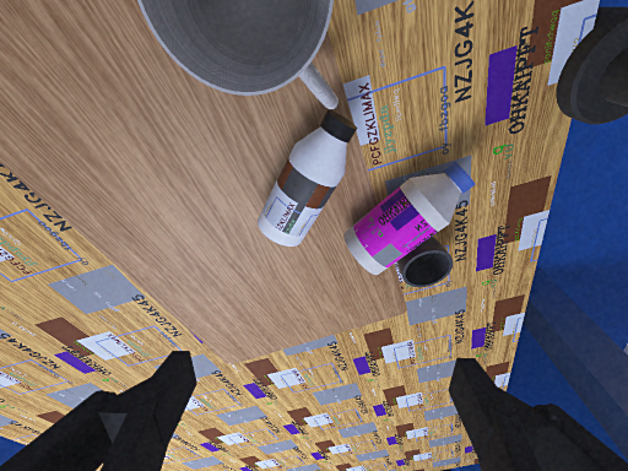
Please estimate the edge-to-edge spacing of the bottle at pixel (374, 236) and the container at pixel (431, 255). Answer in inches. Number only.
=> 0.6
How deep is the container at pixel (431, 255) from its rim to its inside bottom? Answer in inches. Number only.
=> 1.3
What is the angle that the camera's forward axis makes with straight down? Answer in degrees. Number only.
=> 38
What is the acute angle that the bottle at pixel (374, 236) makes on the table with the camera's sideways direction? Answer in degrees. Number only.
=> 46
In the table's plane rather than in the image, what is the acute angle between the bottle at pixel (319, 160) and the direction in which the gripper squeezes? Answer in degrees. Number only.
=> 61
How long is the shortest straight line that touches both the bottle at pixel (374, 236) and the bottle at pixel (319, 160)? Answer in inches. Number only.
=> 1.6
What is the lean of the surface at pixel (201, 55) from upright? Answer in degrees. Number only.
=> 4
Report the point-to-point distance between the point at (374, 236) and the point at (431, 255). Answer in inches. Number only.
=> 5.2
